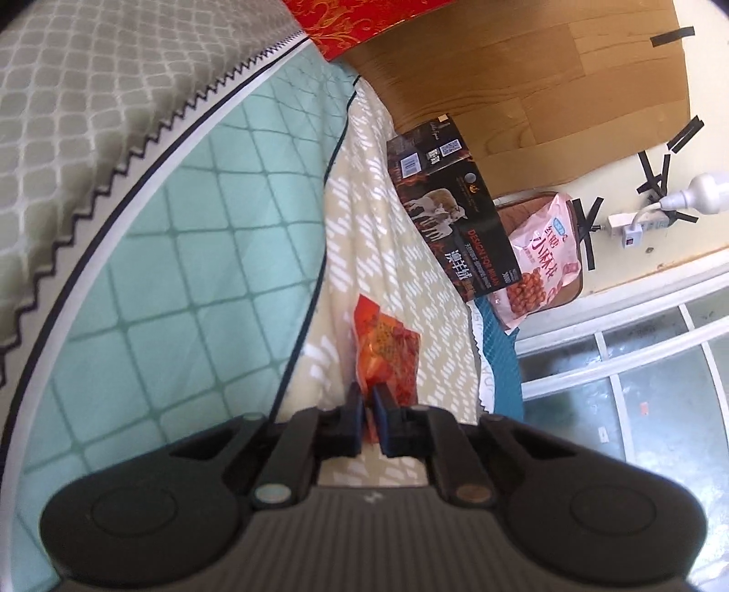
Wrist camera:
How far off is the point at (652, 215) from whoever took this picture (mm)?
485 mm
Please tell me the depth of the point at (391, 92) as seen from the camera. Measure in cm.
40.8 cm
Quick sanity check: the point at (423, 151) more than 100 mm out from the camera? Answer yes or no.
Yes
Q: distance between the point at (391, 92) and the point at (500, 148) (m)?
0.193 m
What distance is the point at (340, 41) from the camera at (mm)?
269 mm
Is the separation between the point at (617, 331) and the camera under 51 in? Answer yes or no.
Yes
